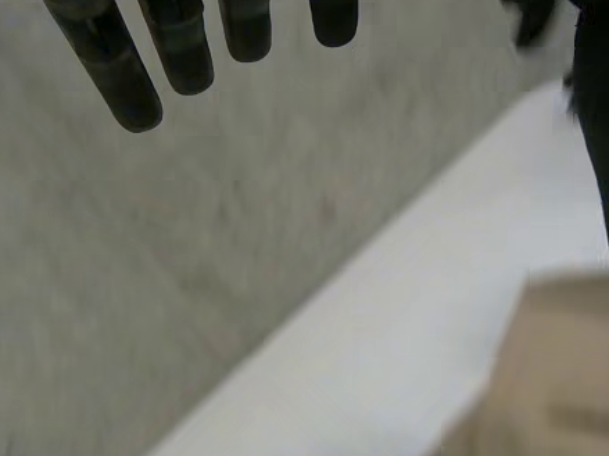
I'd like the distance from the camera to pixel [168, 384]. 23.5 in
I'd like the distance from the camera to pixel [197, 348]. 24.2 in
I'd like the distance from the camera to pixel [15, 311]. 21.2 in
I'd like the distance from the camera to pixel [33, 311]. 21.4 in
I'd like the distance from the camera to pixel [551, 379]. 12.1 in
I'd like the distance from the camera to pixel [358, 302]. 22.6 in
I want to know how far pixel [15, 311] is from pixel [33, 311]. 0.6 in
